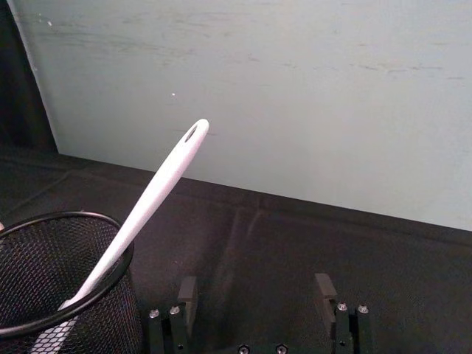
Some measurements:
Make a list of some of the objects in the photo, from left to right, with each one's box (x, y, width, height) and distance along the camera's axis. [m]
- black mesh basket: [0, 212, 143, 142]; 0.195 m
- white plastic utensil: [30, 119, 179, 235]; 0.141 m

